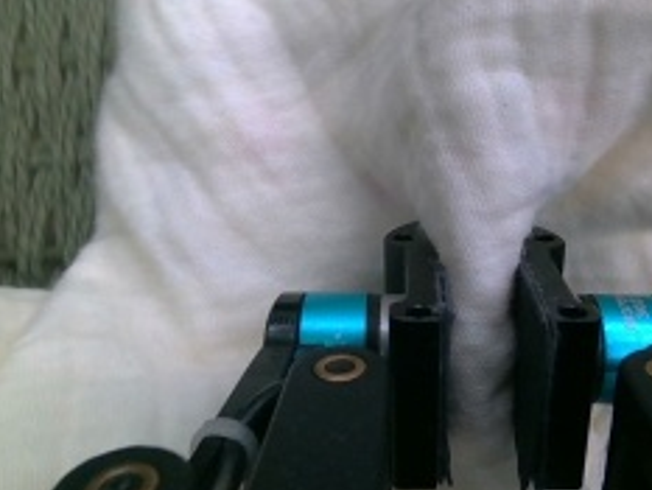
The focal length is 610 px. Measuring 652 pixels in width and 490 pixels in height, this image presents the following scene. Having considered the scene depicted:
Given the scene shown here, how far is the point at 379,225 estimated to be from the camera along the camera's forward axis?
0.125 meters

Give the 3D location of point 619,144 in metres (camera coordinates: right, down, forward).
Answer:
(0.049, -0.017, 0.096)

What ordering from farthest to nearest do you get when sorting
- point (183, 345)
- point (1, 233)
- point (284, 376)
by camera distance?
point (1, 233) → point (183, 345) → point (284, 376)

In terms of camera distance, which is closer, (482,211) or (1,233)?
(482,211)

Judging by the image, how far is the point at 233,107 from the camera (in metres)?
0.129

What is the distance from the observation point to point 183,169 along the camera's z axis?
0.422ft

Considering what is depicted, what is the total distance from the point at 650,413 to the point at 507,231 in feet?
0.124

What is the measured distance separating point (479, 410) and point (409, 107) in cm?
4.9

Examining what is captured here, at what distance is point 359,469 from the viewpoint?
0.056 meters

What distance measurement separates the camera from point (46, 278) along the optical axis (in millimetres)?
129

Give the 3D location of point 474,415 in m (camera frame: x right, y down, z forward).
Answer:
(0.023, 0.027, 0.093)

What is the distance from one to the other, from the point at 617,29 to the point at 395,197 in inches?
1.88

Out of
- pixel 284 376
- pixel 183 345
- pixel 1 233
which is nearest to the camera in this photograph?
pixel 284 376

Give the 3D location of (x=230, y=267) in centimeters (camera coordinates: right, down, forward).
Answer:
(-1.9, 0.4, 12.7)

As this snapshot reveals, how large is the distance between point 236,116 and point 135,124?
2.0 cm

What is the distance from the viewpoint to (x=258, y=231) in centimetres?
12.8

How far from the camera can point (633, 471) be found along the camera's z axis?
6.5 centimetres

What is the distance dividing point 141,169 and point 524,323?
0.082 meters

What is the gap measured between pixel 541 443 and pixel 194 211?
0.266 feet

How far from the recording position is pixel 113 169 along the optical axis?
127 mm

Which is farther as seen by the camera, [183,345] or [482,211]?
[183,345]

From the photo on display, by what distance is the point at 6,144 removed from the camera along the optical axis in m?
0.148

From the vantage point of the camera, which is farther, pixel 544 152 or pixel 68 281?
pixel 68 281
